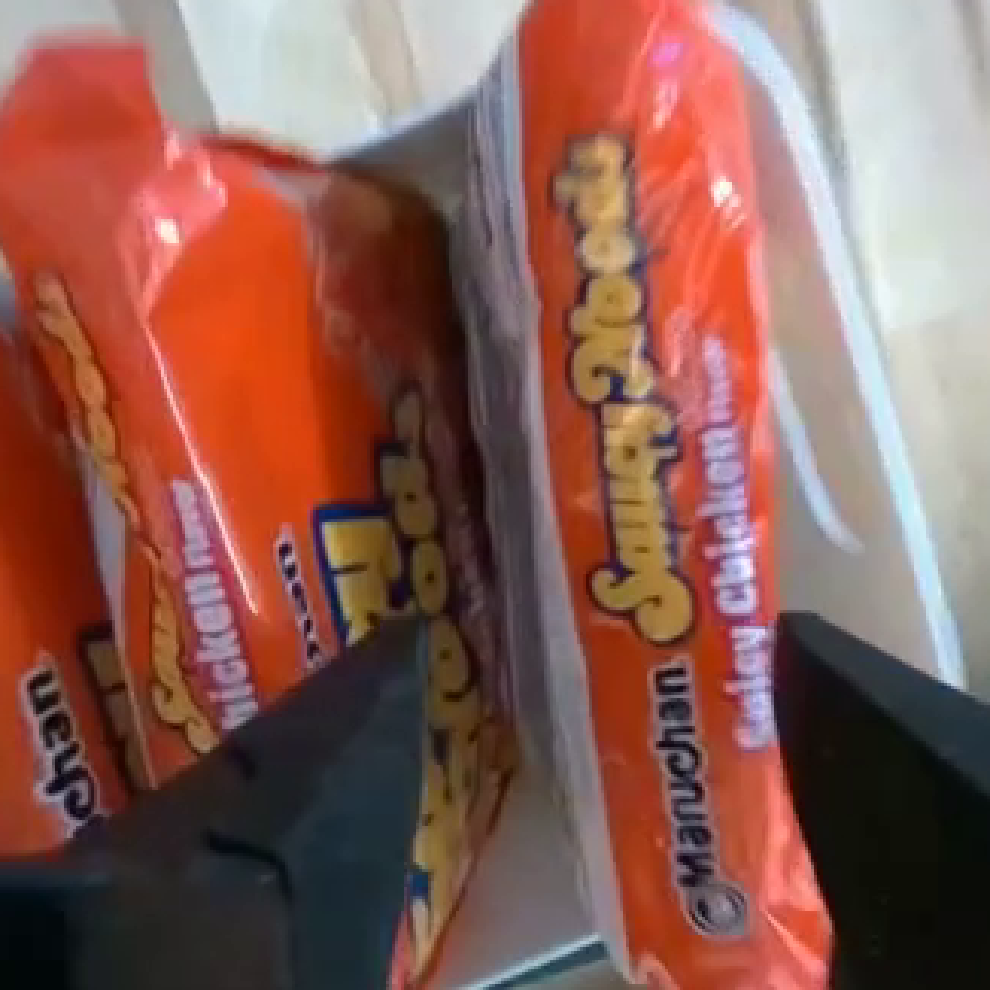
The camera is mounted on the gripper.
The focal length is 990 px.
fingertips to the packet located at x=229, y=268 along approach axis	2.1 centimeters
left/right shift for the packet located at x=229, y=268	Left by 4.4 centimeters
